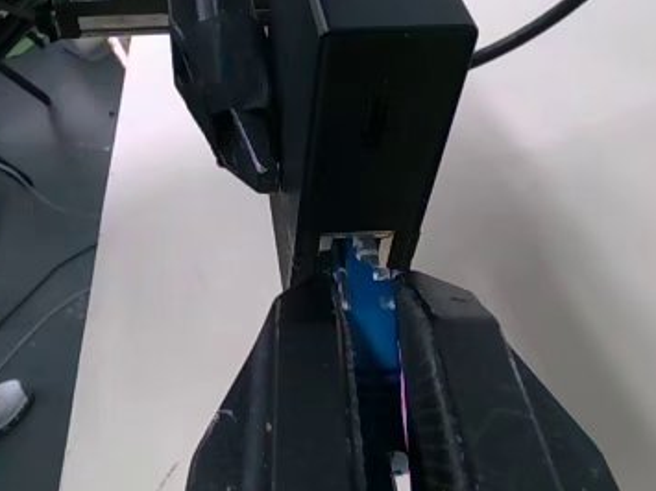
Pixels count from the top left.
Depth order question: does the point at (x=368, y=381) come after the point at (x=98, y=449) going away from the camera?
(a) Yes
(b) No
(b)
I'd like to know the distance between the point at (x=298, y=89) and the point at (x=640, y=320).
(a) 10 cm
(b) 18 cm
(b)
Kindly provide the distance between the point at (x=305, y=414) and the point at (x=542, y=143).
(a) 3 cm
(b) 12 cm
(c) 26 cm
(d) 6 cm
(c)
